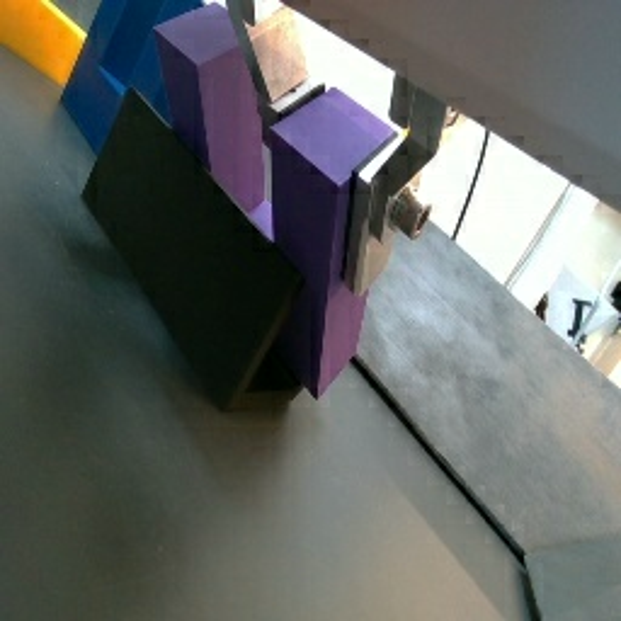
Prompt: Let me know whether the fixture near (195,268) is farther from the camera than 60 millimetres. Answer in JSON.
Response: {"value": true}

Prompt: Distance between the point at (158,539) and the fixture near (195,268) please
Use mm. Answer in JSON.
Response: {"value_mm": 87}

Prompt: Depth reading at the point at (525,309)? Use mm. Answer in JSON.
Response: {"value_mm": 421}

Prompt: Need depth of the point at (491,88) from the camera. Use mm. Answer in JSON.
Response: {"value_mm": 66}

